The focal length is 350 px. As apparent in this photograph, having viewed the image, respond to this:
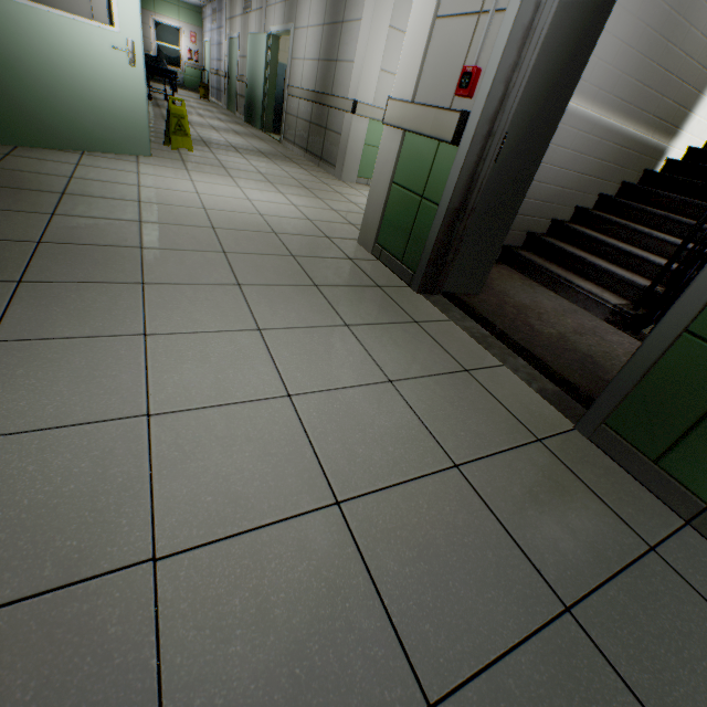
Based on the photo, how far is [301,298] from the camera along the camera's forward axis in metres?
2.17

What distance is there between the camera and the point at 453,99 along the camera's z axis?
2.23 metres

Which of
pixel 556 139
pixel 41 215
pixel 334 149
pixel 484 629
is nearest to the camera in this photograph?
pixel 484 629

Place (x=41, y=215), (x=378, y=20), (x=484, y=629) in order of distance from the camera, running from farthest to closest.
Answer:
(x=378, y=20)
(x=41, y=215)
(x=484, y=629)

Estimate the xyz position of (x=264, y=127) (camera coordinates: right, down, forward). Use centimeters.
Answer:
(-240, -610, 955)

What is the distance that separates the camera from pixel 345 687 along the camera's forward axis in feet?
2.48

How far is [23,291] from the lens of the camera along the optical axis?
161cm

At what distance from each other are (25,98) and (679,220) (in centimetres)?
629

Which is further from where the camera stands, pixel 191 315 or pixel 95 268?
pixel 95 268

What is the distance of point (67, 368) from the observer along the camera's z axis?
1.30 meters

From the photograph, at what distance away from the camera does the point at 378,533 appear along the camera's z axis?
1054 mm

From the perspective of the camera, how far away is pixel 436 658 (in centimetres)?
83

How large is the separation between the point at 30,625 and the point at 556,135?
454 centimetres

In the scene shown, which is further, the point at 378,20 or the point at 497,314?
the point at 378,20

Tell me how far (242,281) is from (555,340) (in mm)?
2181

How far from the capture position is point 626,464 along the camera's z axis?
1531 millimetres

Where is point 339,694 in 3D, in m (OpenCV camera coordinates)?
(-0.03, 0.72, 0.74)

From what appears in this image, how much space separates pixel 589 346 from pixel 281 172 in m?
4.83

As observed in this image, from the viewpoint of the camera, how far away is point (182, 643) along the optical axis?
2.47ft

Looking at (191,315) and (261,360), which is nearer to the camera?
(261,360)

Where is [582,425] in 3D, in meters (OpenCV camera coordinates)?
(1.09, 0.34, 1.67)

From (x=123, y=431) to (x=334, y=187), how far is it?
5150mm

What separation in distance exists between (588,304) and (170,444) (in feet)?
11.5
